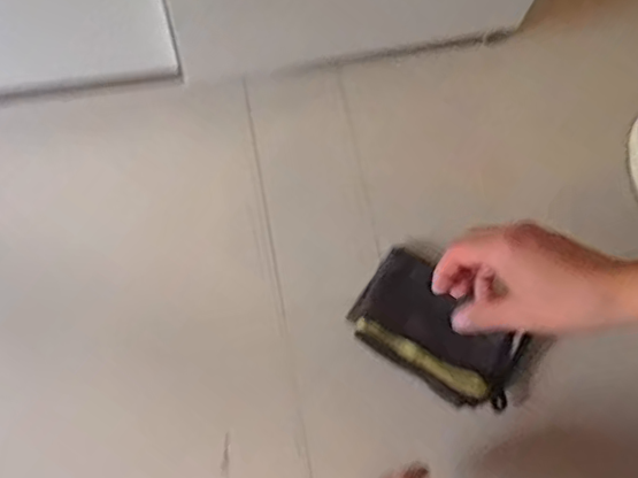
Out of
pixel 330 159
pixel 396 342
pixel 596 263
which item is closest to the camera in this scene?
pixel 596 263

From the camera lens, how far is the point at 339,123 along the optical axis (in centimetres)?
71.0

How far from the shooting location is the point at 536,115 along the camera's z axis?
724 millimetres

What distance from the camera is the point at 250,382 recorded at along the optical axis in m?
0.63

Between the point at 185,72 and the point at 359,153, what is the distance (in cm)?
19.3

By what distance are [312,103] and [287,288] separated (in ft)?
0.65

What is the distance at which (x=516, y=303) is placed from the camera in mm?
470

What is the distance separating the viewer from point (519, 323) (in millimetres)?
470

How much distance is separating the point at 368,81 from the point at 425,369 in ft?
1.01

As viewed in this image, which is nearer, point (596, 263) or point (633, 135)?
point (596, 263)

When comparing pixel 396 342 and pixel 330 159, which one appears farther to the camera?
pixel 330 159

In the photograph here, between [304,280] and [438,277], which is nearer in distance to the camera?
[438,277]

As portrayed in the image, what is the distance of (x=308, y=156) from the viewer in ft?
2.29

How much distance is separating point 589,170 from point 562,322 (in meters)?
0.32

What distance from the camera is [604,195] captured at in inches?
28.19

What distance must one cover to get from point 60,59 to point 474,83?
414 mm

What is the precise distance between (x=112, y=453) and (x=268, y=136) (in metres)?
0.33

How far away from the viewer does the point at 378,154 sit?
713 millimetres

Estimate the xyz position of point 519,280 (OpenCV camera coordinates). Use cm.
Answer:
(13.7, 2.9, 46.7)

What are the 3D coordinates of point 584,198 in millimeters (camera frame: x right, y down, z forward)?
(280, -43, 716)

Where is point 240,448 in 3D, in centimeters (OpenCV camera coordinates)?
(-7.0, 18.8, 60.9)

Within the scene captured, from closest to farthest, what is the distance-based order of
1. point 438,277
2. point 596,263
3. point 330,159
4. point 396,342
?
1. point 596,263
2. point 438,277
3. point 396,342
4. point 330,159

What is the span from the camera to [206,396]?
61.8cm
